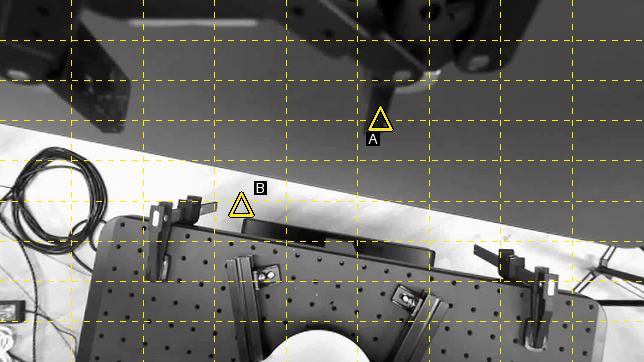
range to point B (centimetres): 144.6
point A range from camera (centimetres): 14.0
